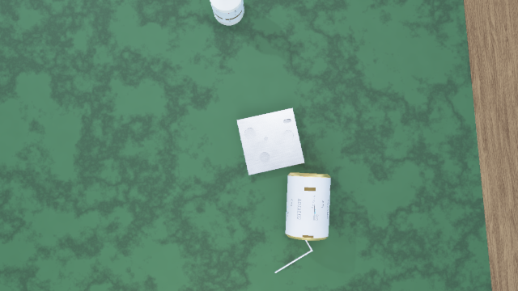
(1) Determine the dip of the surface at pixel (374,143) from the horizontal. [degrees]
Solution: approximately 0°
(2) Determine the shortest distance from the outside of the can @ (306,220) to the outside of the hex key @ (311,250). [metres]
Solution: approximately 0.006 metres
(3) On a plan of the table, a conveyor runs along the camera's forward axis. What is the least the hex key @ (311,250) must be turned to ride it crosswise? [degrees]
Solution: approximately 31°
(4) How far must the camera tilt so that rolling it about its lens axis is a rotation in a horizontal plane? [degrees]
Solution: approximately 2°
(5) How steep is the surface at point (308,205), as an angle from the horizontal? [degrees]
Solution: approximately 4°
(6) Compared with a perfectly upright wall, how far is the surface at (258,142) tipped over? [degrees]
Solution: approximately 89°
